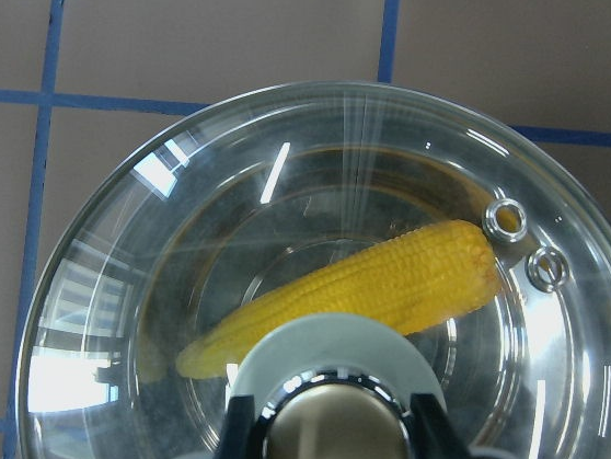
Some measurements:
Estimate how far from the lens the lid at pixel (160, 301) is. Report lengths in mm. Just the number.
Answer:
243
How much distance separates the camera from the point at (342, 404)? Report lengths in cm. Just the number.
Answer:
13.5
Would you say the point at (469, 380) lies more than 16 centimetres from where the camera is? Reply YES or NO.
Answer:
YES
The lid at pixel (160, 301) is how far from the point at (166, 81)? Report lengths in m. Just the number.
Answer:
0.188
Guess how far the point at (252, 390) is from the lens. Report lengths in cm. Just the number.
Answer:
15.4
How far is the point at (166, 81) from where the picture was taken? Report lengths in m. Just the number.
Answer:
0.363
